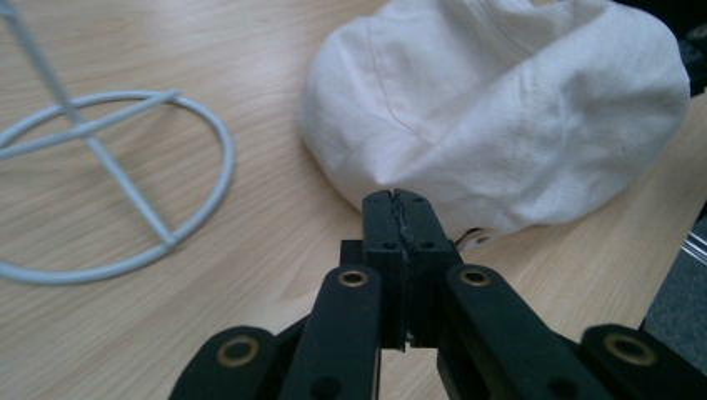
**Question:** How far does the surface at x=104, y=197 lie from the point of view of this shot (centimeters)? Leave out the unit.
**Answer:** 19.7

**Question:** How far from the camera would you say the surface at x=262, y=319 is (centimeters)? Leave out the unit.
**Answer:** 16.8

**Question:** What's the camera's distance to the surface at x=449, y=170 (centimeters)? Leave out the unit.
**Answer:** 16.0

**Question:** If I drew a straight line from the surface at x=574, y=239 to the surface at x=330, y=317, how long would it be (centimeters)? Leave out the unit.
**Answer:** 20.5

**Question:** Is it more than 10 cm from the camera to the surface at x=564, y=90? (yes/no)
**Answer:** Yes

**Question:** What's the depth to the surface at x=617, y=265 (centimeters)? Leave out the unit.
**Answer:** 20.7

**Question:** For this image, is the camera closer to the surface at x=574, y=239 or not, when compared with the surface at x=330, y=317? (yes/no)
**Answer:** No

